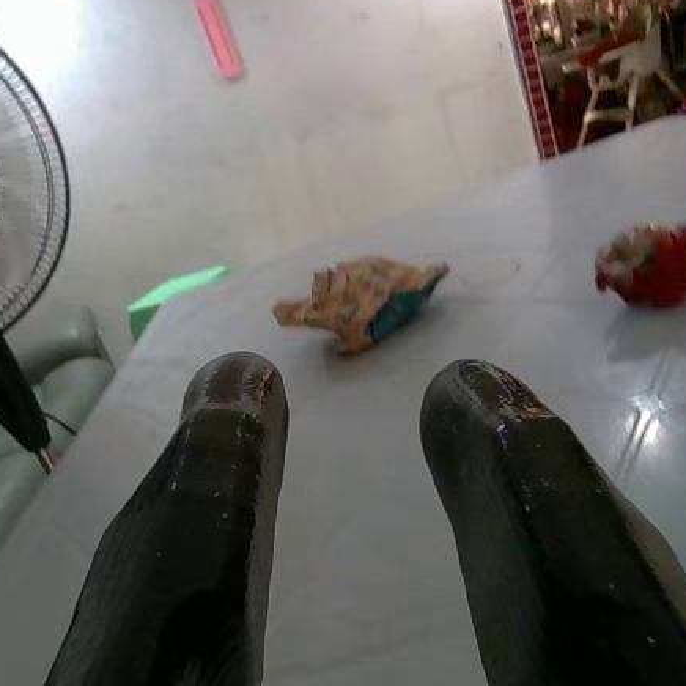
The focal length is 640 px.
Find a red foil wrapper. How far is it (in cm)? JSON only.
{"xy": [655, 266], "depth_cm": 38.3}
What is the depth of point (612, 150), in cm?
83.0
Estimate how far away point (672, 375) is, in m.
0.327
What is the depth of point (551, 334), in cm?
41.8
